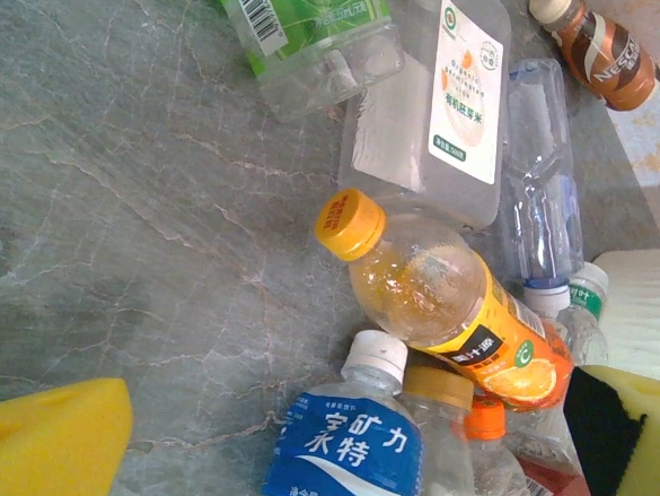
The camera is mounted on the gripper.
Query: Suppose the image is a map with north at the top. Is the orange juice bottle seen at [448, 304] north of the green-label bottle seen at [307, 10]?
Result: no
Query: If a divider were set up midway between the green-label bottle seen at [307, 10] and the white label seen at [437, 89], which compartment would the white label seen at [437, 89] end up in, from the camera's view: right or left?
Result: right
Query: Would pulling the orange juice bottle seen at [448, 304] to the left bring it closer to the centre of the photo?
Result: yes
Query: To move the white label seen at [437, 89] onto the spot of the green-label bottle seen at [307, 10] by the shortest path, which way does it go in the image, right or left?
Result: left
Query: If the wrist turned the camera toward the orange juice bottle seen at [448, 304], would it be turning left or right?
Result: right
